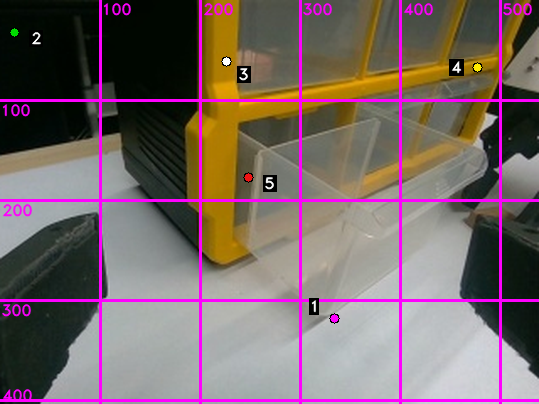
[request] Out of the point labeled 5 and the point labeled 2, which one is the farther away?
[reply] The point labeled 2.
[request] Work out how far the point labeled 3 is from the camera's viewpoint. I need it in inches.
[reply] 7.3 inches.
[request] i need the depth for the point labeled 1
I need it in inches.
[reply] 9.4 inches.
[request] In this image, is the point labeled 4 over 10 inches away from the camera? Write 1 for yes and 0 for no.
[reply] 1
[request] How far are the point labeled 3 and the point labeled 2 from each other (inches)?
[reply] 54.7 inches.
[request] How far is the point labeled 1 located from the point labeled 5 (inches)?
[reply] 4.2 inches.
